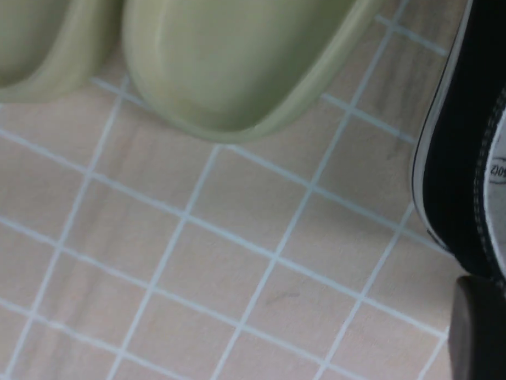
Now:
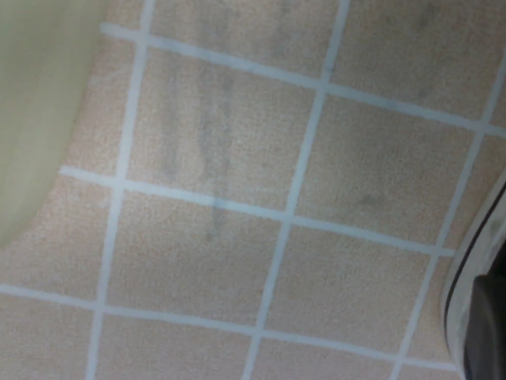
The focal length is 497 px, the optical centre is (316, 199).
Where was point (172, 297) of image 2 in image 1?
[355, 191]
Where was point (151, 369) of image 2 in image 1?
[327, 237]
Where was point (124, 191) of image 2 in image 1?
[349, 116]
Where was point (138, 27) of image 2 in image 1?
[390, 20]
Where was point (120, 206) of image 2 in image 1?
[344, 125]
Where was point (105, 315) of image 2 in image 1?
[311, 193]
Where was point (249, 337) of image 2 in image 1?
[394, 230]
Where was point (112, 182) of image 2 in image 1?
[344, 109]
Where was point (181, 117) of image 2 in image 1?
[397, 78]
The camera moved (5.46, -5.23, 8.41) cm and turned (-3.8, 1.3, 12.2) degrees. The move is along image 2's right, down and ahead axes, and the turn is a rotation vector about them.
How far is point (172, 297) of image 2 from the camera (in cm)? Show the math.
Same point in image 1: (355, 191)
Lens distortion: small
With the camera's turn undone = (355, 191) rotated by (3.8, -1.3, -12.2) degrees = (338, 151)
Disparity in x = 338 - 172 = 166 px
Pixels from centre = 338 - 316 = 22 px
Depth = (focal length * move right - pixels from centre * move ahead) / disparity = (497 * 5.46 - 22 * 8.41) / 166 = (2713.62 - 185.02) / 166 = 2528.6 / 166 = 15.2 cm
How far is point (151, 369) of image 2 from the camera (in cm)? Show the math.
Same point in image 1: (327, 237)
Lens distortion: small
With the camera's turn undone = (327, 237) rotated by (3.8, -1.3, -12.2) degrees = (320, 202)
Disparity in x = 320 - 151 = 169 px
Pixels from centre = 320 - 316 = 4 px
Depth = (focal length * move right - pixels from centre * move ahead) / disparity = (497 * 5.46 - 4 * 8.41) / 169 = (2713.62 - 33.64) / 169 = 2679.98 / 169 = 15.9 cm
